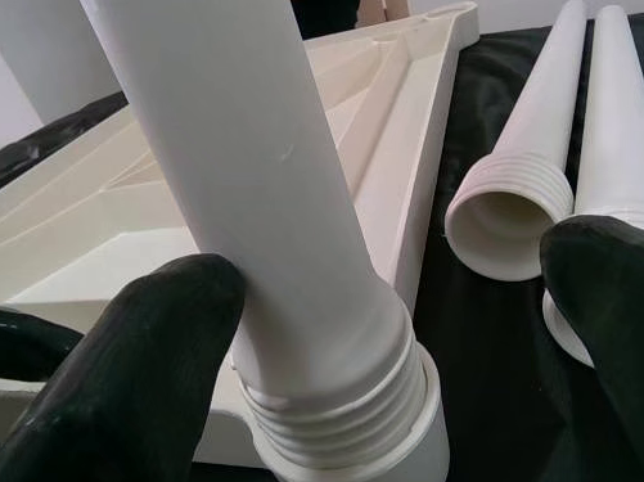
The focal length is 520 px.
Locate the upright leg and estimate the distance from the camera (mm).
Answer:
[243,175], 90 mm

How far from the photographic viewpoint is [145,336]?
6.8cm

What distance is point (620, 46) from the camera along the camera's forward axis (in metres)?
0.360

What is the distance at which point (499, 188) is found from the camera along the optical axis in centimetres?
19.9

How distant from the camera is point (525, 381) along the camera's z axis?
173mm

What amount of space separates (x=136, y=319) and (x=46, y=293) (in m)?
0.289

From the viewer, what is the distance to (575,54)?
381 millimetres

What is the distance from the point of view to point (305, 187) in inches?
3.74

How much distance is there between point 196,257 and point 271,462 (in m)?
0.060

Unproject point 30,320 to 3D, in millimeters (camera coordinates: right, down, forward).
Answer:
(-104, 28, 191)

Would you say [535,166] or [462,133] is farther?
[462,133]

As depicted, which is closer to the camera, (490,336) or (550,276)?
(550,276)

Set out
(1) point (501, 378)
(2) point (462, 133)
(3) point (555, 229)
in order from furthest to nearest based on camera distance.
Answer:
(2) point (462, 133)
(1) point (501, 378)
(3) point (555, 229)

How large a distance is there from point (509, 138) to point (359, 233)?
0.553ft

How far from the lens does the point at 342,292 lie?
0.353 feet

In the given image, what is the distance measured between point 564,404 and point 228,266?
0.124 metres

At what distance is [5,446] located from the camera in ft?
0.195

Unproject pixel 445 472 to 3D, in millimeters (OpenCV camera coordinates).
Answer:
(34, 64, 144)
